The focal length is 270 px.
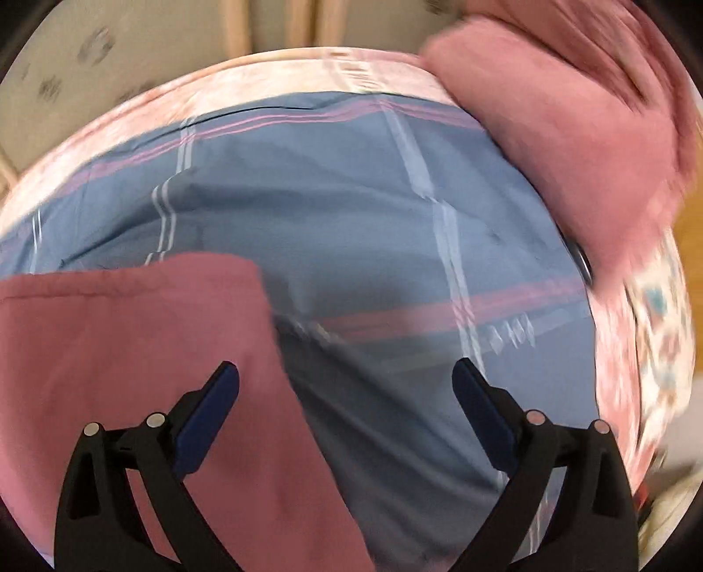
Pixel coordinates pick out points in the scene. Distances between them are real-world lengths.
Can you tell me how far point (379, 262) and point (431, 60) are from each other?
0.509 m

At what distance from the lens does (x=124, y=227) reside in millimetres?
231

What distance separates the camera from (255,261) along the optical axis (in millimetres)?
241

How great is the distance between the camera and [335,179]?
28.2cm

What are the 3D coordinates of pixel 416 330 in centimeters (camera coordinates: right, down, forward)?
(6.3, 4.0, 23.8)

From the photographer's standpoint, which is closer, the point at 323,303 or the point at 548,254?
the point at 323,303

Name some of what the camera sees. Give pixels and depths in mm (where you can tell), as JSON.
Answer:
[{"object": "heaped pink blanket", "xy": [571, 131]}, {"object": "blue sheet", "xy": [351, 198], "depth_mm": 277}]

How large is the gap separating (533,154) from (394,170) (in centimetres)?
23.0

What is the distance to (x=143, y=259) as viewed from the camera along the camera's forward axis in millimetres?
220

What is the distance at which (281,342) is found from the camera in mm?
214

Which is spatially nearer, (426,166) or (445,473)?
(445,473)

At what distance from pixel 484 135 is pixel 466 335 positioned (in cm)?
35.0

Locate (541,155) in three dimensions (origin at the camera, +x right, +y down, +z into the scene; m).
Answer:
(0.284, -0.192, 0.286)

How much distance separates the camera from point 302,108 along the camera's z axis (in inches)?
13.15

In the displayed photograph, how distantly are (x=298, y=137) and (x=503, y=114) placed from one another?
32.0 cm

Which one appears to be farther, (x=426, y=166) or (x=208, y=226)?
(x=426, y=166)

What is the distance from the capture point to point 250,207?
0.261 metres

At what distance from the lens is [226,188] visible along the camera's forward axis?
0.264m
